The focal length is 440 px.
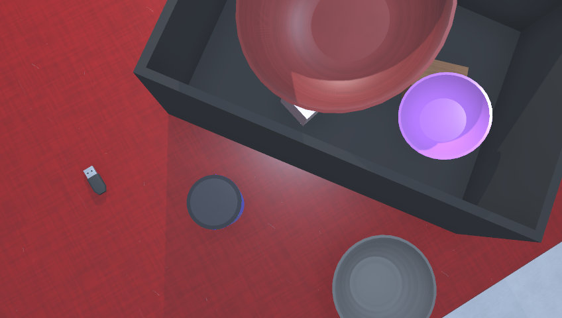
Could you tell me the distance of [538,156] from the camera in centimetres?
44.8

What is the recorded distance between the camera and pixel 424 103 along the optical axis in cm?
55.4

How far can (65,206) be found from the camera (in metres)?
0.545

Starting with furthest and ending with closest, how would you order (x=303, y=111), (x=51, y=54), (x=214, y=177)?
1. (x=51, y=54)
2. (x=303, y=111)
3. (x=214, y=177)

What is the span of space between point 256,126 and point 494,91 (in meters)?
0.363

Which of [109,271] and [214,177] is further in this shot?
[109,271]

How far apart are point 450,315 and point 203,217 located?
4.133 ft

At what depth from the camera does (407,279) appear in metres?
0.553

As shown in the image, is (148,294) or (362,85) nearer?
(362,85)

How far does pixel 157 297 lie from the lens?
0.540 m

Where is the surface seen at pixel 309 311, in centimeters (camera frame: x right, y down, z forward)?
(3.5, 18.8, 54.9)

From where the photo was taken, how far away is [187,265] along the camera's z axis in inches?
21.51

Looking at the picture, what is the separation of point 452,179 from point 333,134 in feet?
0.541

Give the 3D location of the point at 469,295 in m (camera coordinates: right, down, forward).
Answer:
(0.239, 0.173, 0.564)

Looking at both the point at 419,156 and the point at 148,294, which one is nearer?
the point at 148,294

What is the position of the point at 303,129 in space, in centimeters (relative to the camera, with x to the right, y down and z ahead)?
(2.9, -3.8, 57.3)

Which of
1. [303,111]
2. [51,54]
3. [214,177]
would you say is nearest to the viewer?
[214,177]

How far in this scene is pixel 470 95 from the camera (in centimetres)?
53.0

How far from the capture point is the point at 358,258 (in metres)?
0.553

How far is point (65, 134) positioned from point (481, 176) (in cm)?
52.0

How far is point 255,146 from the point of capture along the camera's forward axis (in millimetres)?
534

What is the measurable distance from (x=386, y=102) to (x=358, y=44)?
0.151 metres

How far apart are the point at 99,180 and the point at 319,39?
0.312 meters
